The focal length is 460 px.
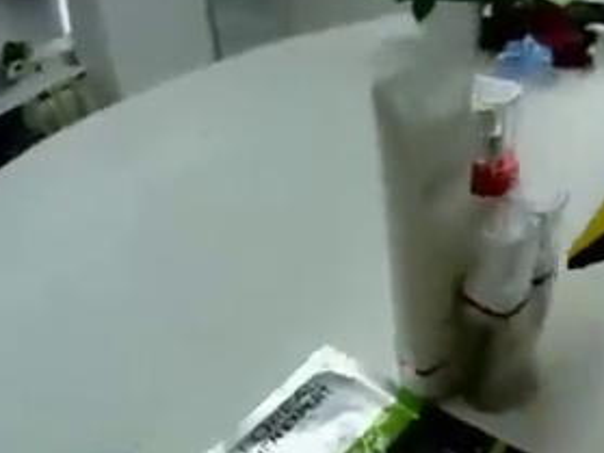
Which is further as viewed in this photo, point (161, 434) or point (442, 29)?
point (442, 29)

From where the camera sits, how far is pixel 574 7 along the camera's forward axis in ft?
3.650

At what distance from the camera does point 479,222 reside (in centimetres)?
19.0

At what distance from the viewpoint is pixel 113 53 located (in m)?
2.337

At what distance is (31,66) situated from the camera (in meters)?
3.950

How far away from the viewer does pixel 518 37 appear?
34.12 inches

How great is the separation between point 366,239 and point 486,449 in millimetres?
216

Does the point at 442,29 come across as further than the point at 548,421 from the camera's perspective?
Yes

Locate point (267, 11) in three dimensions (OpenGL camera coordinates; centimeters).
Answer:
(-29.1, 147.6, -292.4)

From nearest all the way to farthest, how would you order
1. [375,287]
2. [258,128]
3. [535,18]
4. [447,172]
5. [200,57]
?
[447,172] < [375,287] < [258,128] < [535,18] < [200,57]

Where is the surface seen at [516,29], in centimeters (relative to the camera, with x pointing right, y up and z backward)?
(44.0, 45.1, -86.3)

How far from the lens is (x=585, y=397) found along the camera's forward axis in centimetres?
22.1

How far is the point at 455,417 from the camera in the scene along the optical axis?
0.232 metres

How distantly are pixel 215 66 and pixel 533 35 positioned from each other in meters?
0.783

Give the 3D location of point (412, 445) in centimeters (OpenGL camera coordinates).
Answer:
(5.7, -11.7, -22.2)

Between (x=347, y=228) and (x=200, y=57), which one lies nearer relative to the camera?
(x=347, y=228)

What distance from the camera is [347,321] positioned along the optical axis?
313 millimetres

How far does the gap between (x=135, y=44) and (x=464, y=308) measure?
2705 millimetres

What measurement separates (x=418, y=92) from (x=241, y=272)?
26.1cm

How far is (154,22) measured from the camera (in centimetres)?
245.4

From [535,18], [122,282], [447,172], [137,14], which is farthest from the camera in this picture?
[137,14]

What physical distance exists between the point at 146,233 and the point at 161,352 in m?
0.184

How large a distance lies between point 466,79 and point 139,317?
30.4cm
